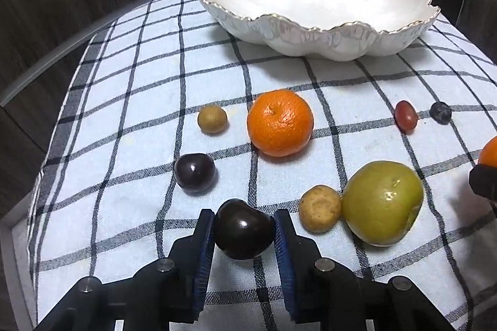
If a point cloud filter discards everything beyond a cutoff distance, which of the small tan fruit at pixel <212, 119> or the green apple could survive while the other is cut?
Answer:
the green apple
On the horizontal interval spanning the centers of the green apple and the loose mandarin at pixel <279, 122>, which end, left or right, is the green apple at?
Answer:
right
Sorting items by how far they are from the camera, closest first, does the loose mandarin at pixel <279, 122> come after the green apple?
Answer:
yes
Shooting from very close at one fixed distance, which of the loose mandarin at pixel <279, 122> or the small tan fruit at pixel <212, 119> would need fewer photos stitched together to cover all of it?
Answer:
the small tan fruit
If the green apple were in the middle of the frame, which direction, left or right, would the camera turn to put the loose mandarin at pixel <279, 122> there instead?
Answer:
left
